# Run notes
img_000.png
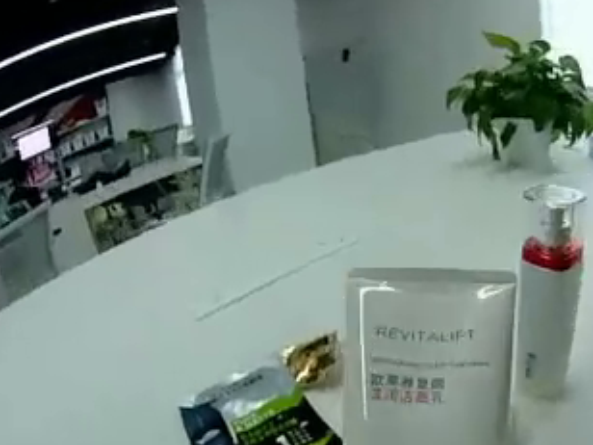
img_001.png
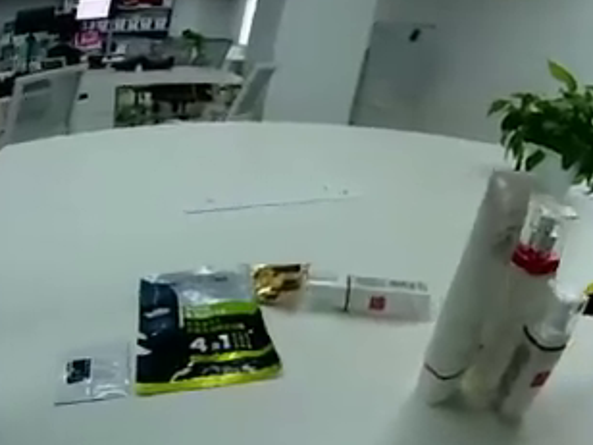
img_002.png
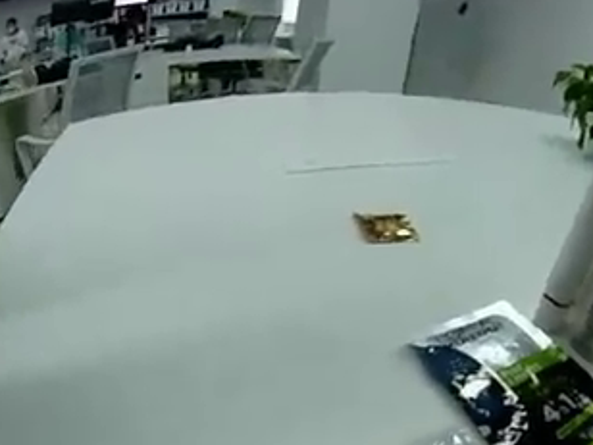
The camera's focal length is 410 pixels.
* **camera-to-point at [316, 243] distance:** 0.42 meters.
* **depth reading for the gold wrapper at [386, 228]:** 0.46 meters.
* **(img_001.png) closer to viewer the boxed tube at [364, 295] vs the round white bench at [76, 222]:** The boxed tube.
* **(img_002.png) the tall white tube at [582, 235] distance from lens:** 0.26 meters.
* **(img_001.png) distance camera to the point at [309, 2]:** 2.76 meters.
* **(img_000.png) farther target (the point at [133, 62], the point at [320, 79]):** The point at [133, 62].
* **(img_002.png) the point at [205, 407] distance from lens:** 0.25 meters.
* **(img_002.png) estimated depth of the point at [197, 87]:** 4.20 meters.
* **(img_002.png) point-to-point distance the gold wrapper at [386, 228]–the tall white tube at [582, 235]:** 0.23 meters.
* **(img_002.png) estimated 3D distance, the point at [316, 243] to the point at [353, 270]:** 0.06 meters.
